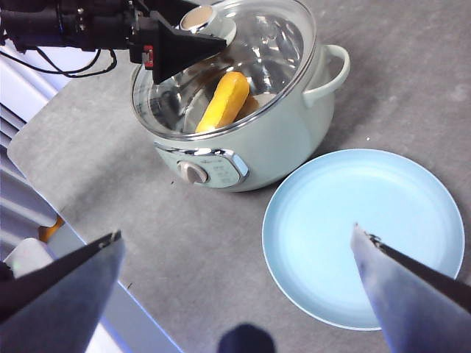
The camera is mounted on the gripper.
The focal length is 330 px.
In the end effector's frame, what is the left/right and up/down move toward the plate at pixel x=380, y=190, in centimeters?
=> right: 16.0 cm and down: 8.3 cm
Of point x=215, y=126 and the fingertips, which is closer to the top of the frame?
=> point x=215, y=126
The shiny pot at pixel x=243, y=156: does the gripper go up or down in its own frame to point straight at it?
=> down
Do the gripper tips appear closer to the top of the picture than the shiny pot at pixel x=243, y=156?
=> no
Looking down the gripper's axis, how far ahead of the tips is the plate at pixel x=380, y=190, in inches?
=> 9.2 in
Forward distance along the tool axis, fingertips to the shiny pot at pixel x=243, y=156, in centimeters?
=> 23.1 cm
